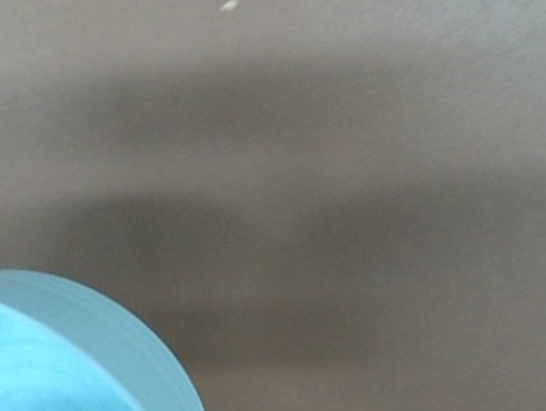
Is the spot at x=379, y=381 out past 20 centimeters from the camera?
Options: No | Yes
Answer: Yes
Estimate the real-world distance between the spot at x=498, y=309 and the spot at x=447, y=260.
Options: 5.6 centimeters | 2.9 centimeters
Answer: 2.9 centimeters
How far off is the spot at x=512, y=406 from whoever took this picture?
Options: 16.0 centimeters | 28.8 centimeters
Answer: 28.8 centimeters
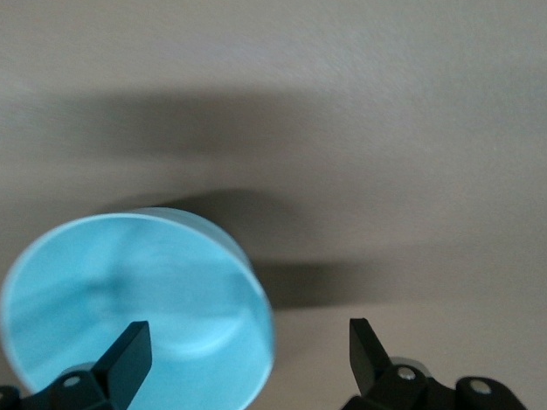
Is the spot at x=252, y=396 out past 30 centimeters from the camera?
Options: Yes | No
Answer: No
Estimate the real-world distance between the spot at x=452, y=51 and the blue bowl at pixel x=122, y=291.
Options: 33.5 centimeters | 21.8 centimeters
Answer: 21.8 centimeters
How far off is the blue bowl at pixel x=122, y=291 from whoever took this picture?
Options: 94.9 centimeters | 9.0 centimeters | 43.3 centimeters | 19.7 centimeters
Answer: 19.7 centimeters
